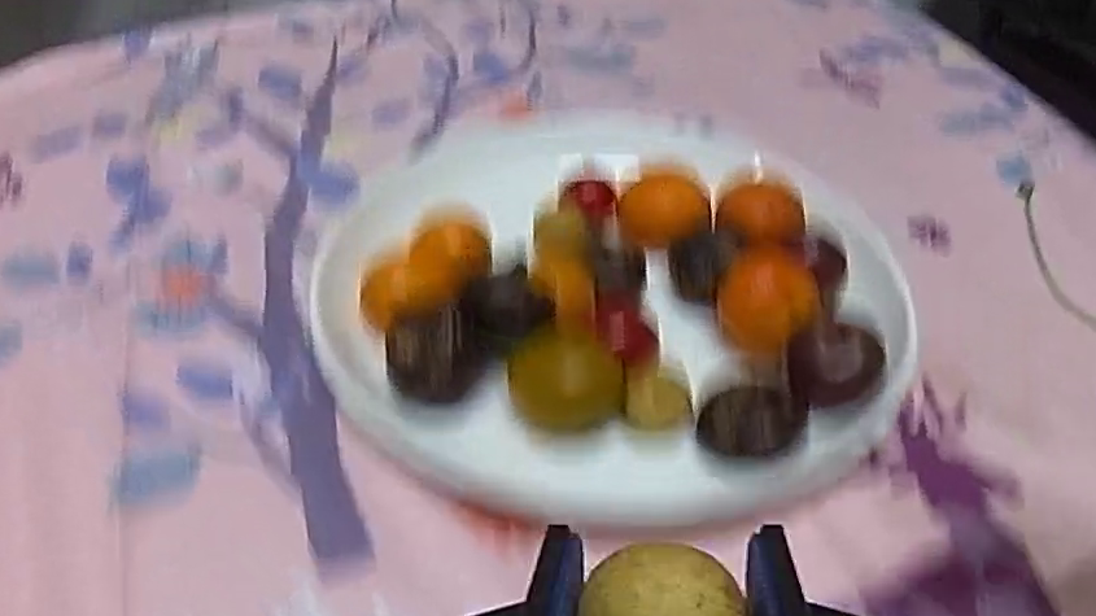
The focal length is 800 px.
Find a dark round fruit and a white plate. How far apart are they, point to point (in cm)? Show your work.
Dark round fruit: pixel (429, 353), depth ≈ 27.6 cm
White plate: pixel (618, 476), depth ≈ 28.6 cm
Offset across the image ≈ 8.0 cm
Depth offset = 28.6 - 27.6 = 1.0 cm
Total distance = √(offset across the image² + depth offset²) = √(8.0² + 1.0²) = 8.1 cm
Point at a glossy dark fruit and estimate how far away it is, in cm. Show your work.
Position in the image: (834, 359)
Edges: (786, 363), (885, 363)
Size in pixels = 885 - 786 = 99 px
Physical size ≈ 3.8 cm
Distance from the camera = focal length × physical size / size in pixels = 800 × 3.8 / 99 = 30.7 cm
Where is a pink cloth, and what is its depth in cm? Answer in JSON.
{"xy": [56, 506], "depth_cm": 23.5}
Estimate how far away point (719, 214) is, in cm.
37.4
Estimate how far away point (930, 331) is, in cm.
37.5
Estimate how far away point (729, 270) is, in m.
0.328
